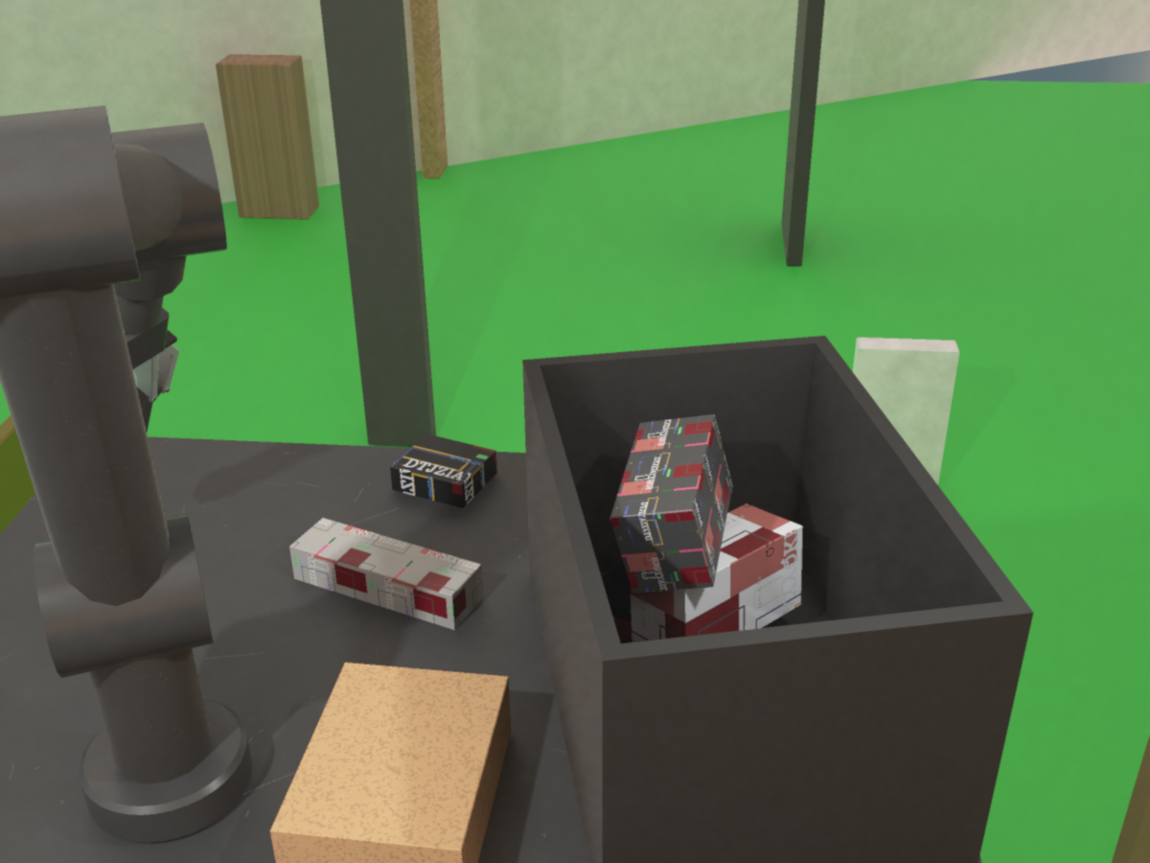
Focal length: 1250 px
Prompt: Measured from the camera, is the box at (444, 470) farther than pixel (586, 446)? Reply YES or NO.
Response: YES.

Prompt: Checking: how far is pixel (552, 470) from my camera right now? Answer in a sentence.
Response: Seen from the camera, pixel (552, 470) lies at a depth of 887 mm.

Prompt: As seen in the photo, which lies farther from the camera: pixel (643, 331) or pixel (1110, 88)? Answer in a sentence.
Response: Measured from the camera, the farther of pixel (643, 331) and pixel (1110, 88) is pixel (1110, 88).

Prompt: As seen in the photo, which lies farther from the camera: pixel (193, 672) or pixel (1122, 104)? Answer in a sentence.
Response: Comparing pixel (1122, 104) and pixel (193, 672), the more distant object is pixel (1122, 104).

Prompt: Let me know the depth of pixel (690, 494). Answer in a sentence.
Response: The depth of pixel (690, 494) is 910 mm.

